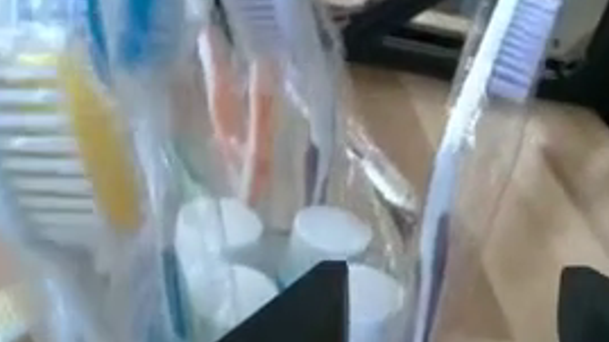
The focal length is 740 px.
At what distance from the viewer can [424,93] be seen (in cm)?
55.8

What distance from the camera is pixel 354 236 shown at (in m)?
0.20

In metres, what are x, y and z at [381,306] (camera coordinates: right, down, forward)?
(0.020, 0.034, 0.183)

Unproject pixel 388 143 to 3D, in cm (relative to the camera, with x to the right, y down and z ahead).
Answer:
(5.5, -1.7, 47.3)

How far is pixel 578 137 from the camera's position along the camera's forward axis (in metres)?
0.56

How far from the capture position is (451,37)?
2.041 ft

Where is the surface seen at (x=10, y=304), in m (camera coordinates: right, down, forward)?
(-0.104, 0.048, 0.274)

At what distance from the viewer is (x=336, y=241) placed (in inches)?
7.91

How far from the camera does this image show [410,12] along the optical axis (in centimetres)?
56.2

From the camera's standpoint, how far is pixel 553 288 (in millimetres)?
373

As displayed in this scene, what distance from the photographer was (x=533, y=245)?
40.7 centimetres

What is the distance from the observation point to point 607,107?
608 millimetres

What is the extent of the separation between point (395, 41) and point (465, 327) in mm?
304
